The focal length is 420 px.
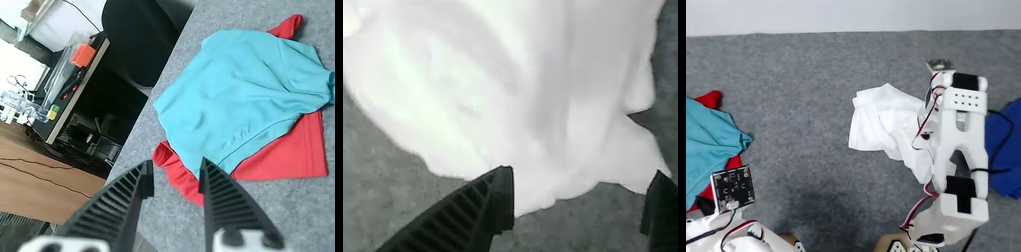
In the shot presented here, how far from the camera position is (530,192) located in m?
0.21

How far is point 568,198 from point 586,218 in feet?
0.06

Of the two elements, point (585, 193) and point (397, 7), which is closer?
point (397, 7)

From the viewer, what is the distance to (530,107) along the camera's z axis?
0.18 m

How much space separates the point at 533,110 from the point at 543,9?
0.04m

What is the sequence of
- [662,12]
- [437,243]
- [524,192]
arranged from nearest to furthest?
[437,243] → [662,12] → [524,192]

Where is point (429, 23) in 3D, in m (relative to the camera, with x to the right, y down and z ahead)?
(-0.034, -0.043, 0.175)

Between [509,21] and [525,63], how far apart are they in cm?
1.8

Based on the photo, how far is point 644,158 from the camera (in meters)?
0.20

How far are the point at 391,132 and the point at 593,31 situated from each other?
4.23 inches

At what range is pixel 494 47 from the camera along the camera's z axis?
177mm

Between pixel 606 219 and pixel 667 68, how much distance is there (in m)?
0.09

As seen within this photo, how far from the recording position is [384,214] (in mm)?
233

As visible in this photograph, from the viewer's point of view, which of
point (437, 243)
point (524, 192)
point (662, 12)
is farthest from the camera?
point (524, 192)

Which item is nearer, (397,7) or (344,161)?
(397,7)

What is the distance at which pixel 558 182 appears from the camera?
0.673 feet

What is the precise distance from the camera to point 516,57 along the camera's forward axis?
17.7 cm

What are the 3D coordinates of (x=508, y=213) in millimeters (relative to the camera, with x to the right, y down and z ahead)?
(0, 26, 124)

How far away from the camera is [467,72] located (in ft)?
0.59

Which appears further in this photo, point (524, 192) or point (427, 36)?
point (524, 192)

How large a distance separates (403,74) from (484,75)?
3.7 centimetres

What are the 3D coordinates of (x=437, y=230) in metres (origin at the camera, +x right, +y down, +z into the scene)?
(-0.018, 0.025, 0.103)

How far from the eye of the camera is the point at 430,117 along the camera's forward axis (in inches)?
7.67
